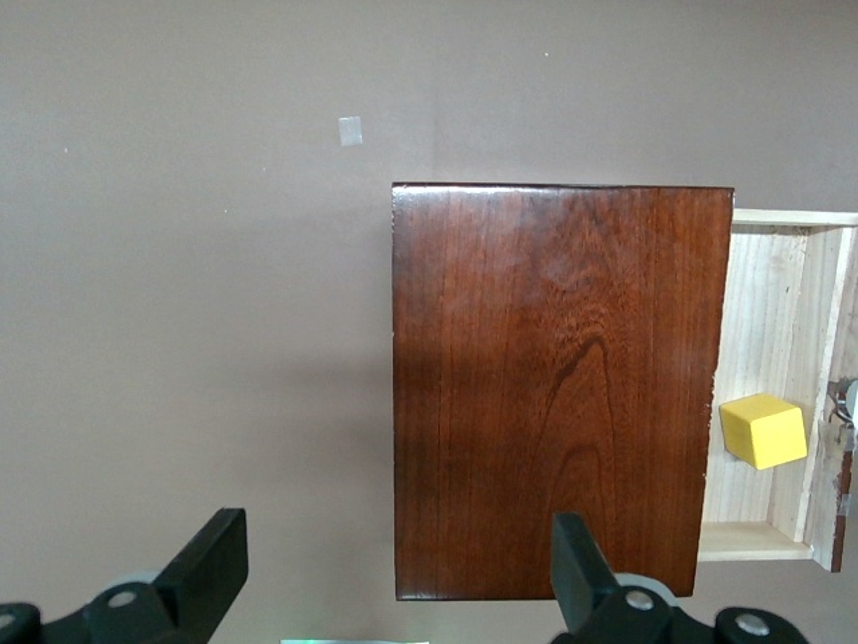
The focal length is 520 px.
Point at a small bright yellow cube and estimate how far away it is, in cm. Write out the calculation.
Location: (764, 428)
Edges: (756, 394), (770, 465)
Apparent size = sqrt((770 - 756)^2 + (465 - 394)^2) = 72 px
Actual size: about 6.9 cm
Distance from the camera = focal length * actual size / apparent size = 520 * 6.9 / 72 = 49.8 cm
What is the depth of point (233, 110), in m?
0.568
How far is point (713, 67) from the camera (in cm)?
56.9
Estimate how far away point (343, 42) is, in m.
0.558
